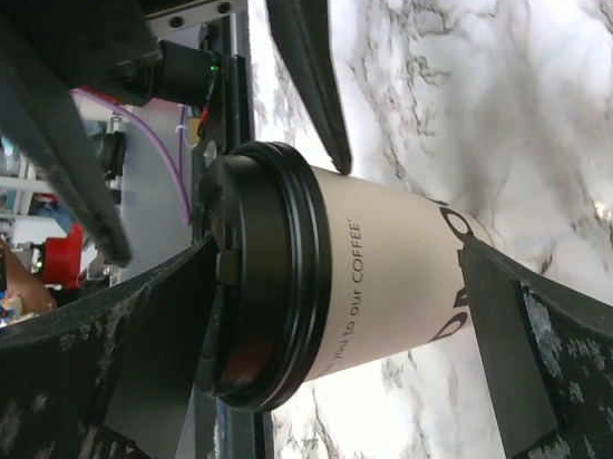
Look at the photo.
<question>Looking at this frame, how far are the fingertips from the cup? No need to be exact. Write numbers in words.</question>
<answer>Eighteen millimetres.</answer>
